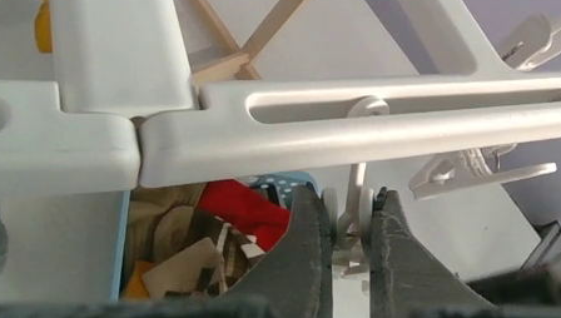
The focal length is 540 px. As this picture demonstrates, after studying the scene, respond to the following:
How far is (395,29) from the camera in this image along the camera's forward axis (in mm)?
981

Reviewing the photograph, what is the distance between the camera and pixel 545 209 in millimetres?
936

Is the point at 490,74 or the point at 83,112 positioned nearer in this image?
the point at 83,112

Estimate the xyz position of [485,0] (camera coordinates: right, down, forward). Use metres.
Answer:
(0.345, -0.268, 0.857)

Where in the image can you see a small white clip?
(355, 207)

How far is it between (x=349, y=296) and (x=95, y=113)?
5.6 centimetres

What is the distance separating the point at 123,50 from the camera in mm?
110

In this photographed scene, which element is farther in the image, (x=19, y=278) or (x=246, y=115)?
(x=19, y=278)

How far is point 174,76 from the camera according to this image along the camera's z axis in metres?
0.110

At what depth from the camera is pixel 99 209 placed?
0.597 metres

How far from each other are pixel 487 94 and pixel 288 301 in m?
0.096

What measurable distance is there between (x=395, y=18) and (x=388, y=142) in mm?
931

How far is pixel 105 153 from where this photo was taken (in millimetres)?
97

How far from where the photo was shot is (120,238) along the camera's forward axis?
0.509 meters

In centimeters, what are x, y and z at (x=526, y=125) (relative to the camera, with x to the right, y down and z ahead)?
(6.8, -0.9, 14.0)

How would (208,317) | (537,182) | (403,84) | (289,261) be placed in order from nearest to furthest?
(208,317) < (289,261) < (403,84) < (537,182)

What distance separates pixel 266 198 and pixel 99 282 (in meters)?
0.186

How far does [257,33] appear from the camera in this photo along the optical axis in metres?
0.692
